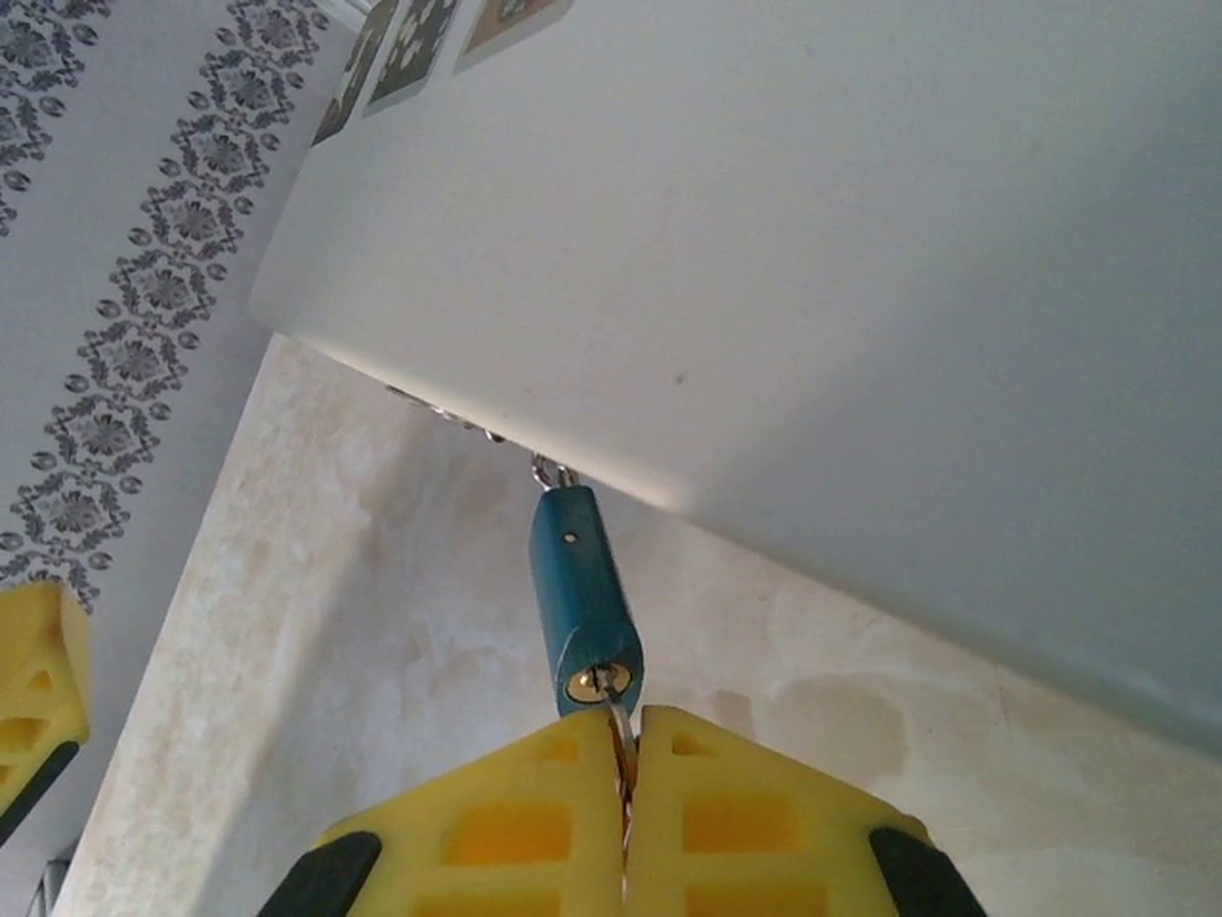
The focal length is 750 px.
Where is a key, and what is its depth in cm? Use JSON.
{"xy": [615, 711], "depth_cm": 8.8}
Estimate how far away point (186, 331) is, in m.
0.584
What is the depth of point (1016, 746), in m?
0.105
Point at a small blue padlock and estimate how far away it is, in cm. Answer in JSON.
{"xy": [583, 593], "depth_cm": 9.0}
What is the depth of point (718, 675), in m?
0.148
